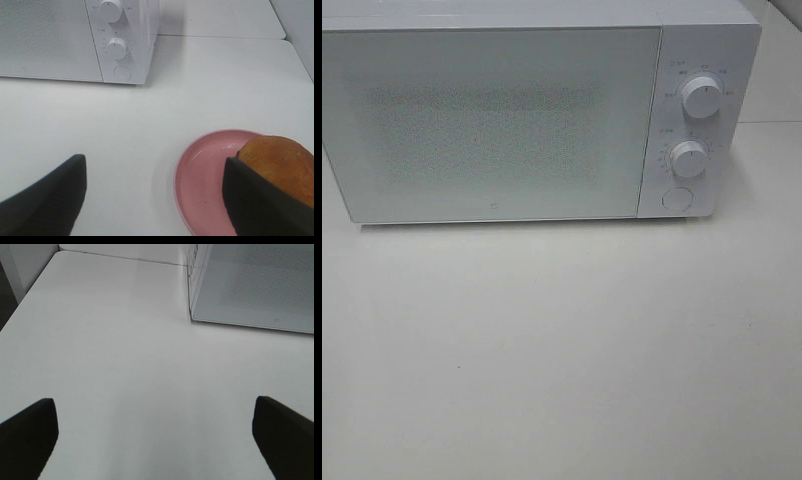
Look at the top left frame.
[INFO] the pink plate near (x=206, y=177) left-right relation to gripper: right
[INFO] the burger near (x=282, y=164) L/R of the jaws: right
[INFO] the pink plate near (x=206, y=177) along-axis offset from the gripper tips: 22 centimeters
